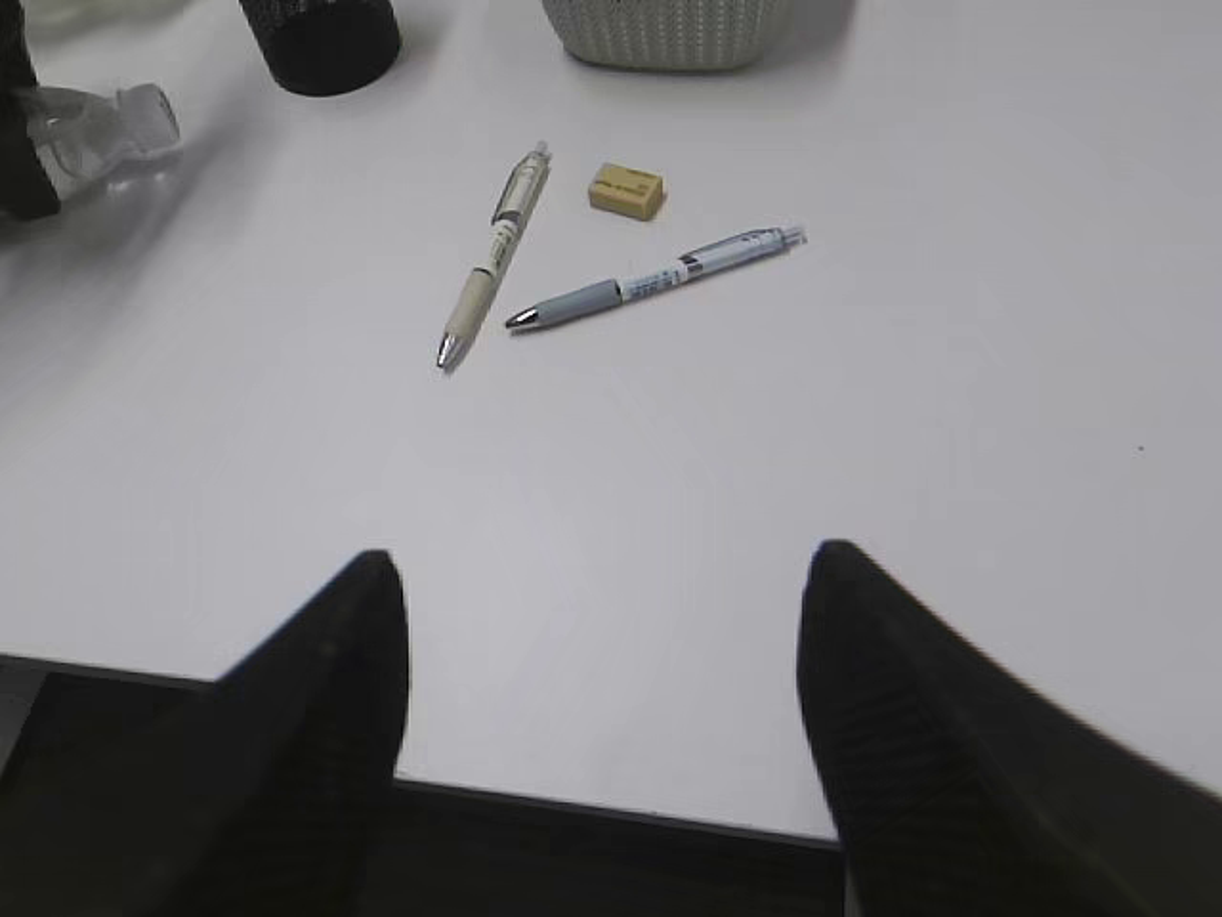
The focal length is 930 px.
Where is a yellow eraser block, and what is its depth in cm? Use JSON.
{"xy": [631, 191], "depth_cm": 44.8}
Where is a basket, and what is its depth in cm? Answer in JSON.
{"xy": [617, 33], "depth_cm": 49.0}
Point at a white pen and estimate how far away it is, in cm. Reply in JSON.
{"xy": [527, 176], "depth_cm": 46.6}
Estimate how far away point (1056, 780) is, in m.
0.070
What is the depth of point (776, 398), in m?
0.388
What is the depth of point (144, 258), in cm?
46.8
